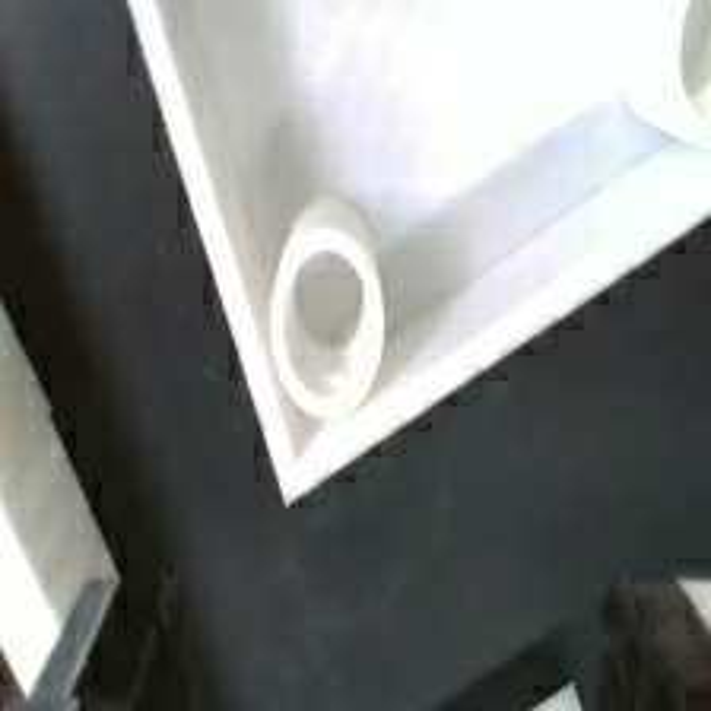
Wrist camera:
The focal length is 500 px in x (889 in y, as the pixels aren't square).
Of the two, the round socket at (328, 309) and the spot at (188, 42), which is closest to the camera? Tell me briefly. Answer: The nearer one is the spot at (188, 42).
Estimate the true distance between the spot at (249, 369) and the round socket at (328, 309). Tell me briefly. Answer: Around 3.6 cm.
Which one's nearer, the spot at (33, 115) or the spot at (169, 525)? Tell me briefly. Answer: It looks like the spot at (33, 115) is nearer.
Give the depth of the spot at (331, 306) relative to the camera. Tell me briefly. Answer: Roughly 16.9 cm from the viewpoint.
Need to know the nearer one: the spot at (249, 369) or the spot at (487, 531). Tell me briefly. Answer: The spot at (249, 369) is closer.
